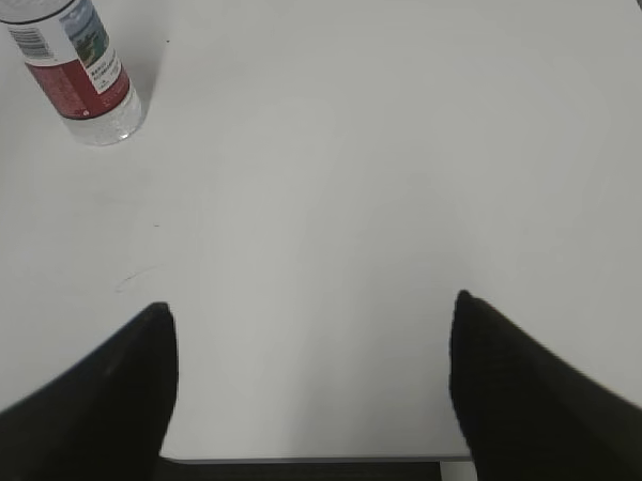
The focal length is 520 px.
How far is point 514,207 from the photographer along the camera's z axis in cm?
39.3

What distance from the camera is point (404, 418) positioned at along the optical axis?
32.1cm

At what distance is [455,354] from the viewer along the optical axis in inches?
4.62

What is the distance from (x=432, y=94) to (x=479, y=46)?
7.8 centimetres

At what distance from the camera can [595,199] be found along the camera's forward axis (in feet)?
1.287

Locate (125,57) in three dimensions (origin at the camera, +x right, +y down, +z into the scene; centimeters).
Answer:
(-19.4, -18.3, 51.9)

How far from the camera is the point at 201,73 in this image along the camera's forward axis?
1.636 feet

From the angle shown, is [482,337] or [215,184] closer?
[482,337]

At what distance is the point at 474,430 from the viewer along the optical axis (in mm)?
108

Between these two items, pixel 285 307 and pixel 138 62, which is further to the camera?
pixel 138 62

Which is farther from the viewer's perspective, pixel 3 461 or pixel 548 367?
pixel 548 367

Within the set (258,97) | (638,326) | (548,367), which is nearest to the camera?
(548,367)

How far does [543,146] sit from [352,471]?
0.285 meters

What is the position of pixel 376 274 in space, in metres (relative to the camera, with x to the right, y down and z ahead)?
(0.039, 0.024, 0.373)

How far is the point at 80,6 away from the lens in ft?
1.194

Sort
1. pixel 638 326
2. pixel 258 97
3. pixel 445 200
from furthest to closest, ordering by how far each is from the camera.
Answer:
pixel 258 97 > pixel 445 200 > pixel 638 326

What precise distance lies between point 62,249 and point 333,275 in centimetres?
20.9

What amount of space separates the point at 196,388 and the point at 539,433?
290mm

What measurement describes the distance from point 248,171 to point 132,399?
34.7 centimetres

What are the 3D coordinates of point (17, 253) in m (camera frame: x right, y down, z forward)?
(-0.232, 0.010, 0.403)

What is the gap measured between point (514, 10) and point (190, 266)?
396 millimetres

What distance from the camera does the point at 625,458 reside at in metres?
0.064

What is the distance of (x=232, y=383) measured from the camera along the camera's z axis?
33.9 cm
